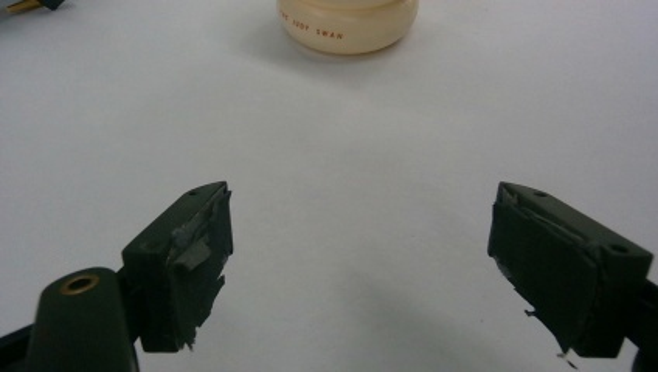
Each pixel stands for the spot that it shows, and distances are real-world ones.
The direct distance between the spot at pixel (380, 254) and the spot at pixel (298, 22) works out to 16.4cm.
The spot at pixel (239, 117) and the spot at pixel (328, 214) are 8.7cm apart.
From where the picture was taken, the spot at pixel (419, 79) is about 22.2cm away.
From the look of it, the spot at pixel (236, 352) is 13.0cm from the camera.
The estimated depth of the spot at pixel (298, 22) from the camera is 22.4cm.
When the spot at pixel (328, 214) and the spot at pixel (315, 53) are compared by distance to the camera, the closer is the spot at pixel (328, 214).
